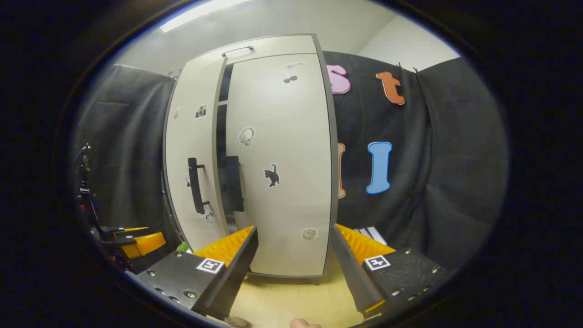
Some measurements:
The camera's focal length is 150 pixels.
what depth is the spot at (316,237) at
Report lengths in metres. 0.340
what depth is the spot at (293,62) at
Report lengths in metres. 0.313
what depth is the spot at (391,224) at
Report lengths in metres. 0.691
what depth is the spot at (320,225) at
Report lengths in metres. 0.336
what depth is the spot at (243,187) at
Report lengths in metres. 0.351
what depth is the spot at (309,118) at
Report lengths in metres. 0.322
